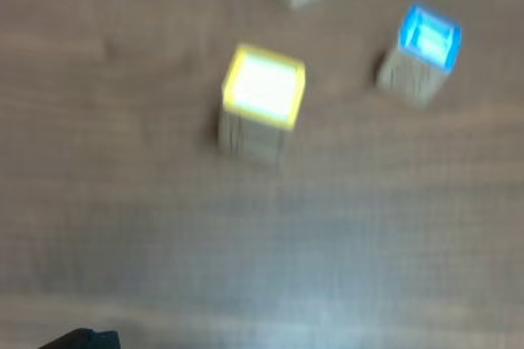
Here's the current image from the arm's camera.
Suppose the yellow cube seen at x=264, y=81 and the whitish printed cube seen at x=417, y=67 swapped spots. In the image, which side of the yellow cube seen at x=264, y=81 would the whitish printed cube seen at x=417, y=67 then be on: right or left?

left

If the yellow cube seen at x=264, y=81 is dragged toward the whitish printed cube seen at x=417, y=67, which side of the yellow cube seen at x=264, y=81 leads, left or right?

right

